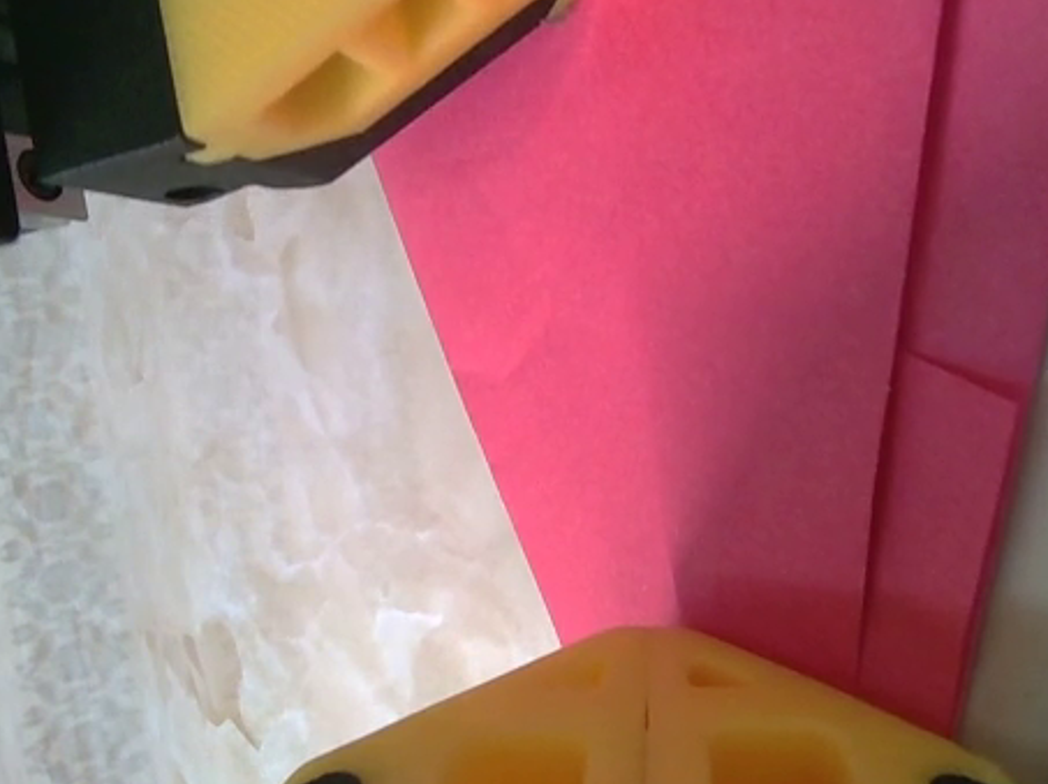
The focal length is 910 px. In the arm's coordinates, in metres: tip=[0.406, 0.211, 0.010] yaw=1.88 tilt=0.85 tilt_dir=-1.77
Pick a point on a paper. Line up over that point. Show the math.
Paper: pixel (764, 232)
Going straight down, the gripper lands at: (685, 663)
Error right in the picture ≈ 0.014 m
Error up in the picture ≈ 0.045 m
Picture right, in the arm's axes = (cos(yaw), sin(yaw)) = (cos(1.88), sin(1.88)) = (-0.304, 0.953)
Picture up, in the arm's axes = (-sin(yaw), cos(yaw)) = (-0.953, -0.304)
Move = error right × picture right + error up × picture up = 0.014 × (-0.304, 0.953) + 0.045 × (-0.953, -0.304) = (-0.047, 0.000) m
New position = tip + move = (0.406, 0.211) + (-0.047, 0.000) = (0.359, 0.211) m
Distance to move = √((-0.047)² + 0.000²) = 0.047 m
Already lined up (within 0.02 m)? 0.047 ≥ 0.02, so no
